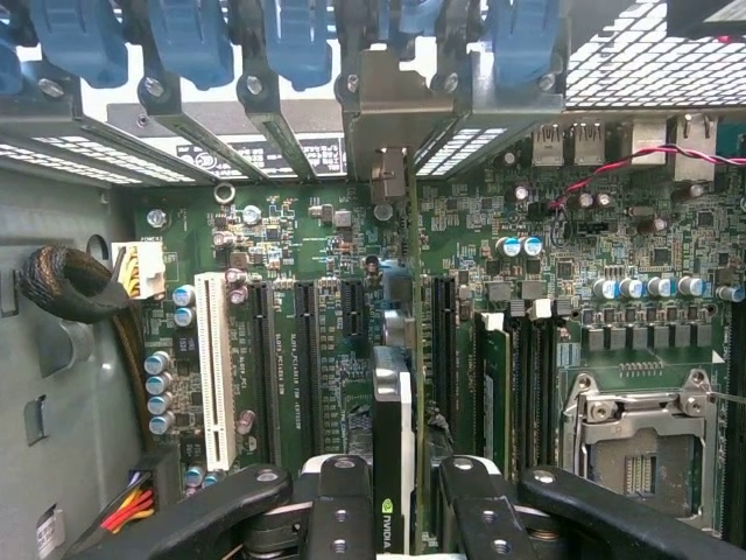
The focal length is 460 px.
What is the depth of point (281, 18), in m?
0.080
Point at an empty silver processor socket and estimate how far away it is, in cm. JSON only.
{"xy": [634, 448], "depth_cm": 21.7}
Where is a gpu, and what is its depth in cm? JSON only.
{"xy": [394, 455], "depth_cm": 13.6}
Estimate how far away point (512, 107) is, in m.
0.097
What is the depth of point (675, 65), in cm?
12.8
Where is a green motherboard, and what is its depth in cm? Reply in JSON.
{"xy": [314, 350], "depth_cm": 20.8}
